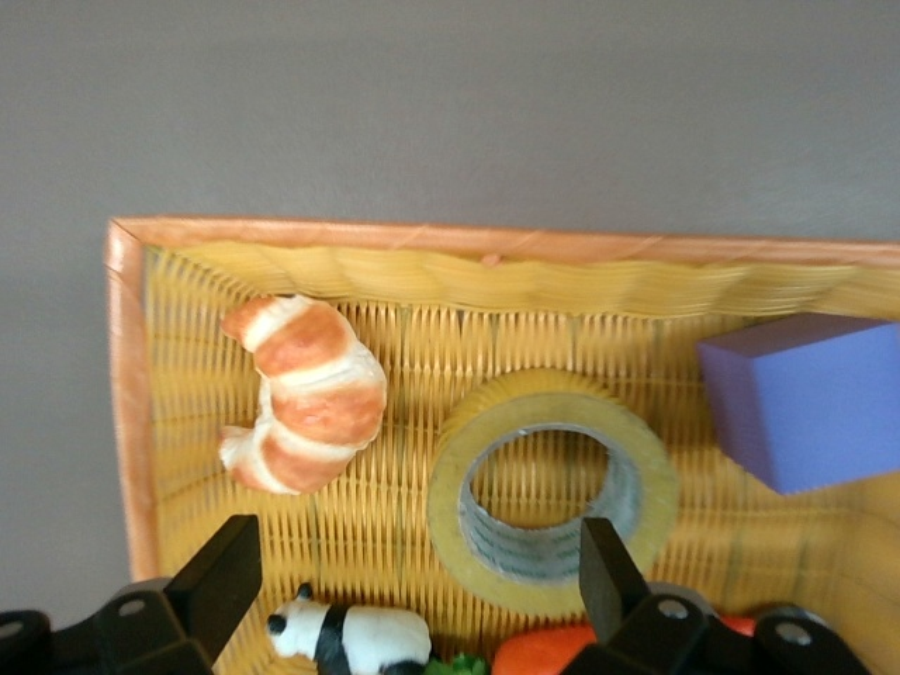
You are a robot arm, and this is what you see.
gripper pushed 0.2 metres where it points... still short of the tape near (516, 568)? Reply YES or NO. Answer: NO
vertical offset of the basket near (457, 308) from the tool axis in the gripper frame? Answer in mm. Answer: up 70
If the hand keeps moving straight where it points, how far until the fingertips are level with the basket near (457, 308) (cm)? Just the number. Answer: 12.5
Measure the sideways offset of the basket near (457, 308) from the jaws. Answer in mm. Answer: right 12
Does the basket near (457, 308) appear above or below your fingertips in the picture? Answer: above
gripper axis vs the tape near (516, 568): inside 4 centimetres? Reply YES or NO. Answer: NO
